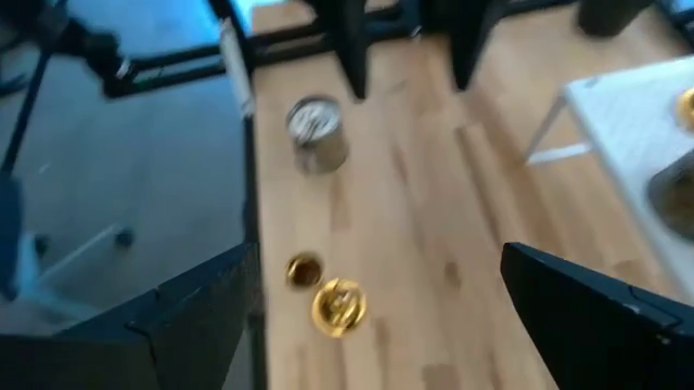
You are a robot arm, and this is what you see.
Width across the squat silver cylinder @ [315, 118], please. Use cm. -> 7.0 cm
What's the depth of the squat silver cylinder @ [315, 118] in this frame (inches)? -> 19.2 in
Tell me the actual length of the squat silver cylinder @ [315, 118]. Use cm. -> 11.4 cm
